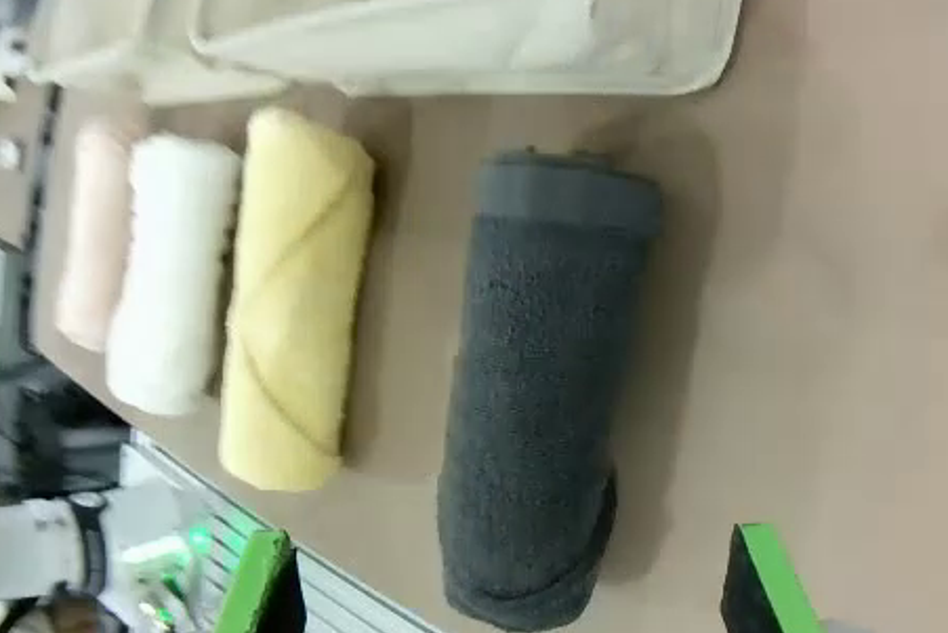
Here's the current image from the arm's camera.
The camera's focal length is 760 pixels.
Is the yellow towel near (x=307, y=175) most distant from the left or right edge of the photo?
[A] left [B] right
[B] right
Should someone behind the camera, looking the same way, grab the pale pink towel near (x=97, y=213) with their left or right hand to avoid reaching across their body?
[A] left [B] right
[A] left
